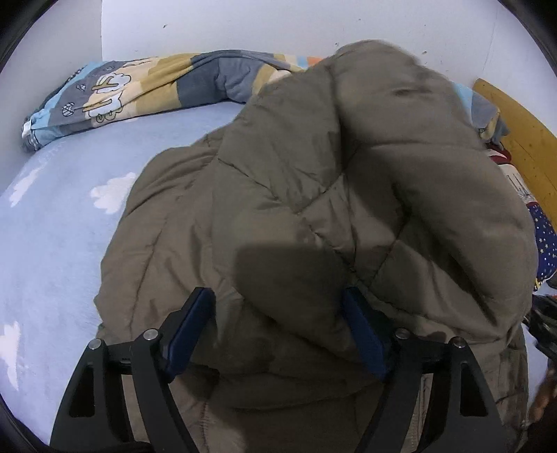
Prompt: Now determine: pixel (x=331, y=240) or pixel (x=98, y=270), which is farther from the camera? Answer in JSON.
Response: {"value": "pixel (x=98, y=270)"}

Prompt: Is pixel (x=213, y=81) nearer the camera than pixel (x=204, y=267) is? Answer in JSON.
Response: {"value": false}

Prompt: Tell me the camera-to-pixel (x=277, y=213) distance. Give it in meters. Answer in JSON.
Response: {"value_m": 0.106}

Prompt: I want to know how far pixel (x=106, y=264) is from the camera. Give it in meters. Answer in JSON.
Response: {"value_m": 0.121}

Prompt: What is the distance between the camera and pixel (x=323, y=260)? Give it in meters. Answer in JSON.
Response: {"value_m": 0.103}

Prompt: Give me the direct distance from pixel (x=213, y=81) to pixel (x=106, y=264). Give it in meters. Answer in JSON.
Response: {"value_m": 0.445}

